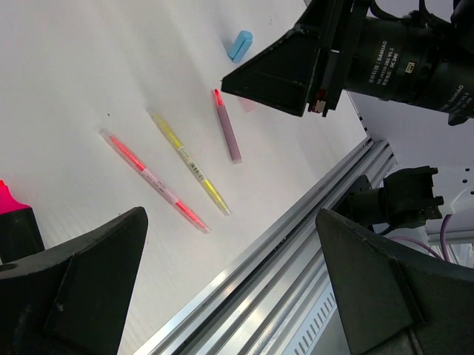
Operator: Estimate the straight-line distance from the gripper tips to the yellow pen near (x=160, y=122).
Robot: About 21.2cm.
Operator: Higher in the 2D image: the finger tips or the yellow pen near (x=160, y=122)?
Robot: The yellow pen near (x=160, y=122).
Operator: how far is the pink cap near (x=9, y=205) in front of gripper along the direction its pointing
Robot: About 4.0cm.
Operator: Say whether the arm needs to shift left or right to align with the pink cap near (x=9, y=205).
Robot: Left.
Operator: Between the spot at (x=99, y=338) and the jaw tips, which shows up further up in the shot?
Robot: The jaw tips.
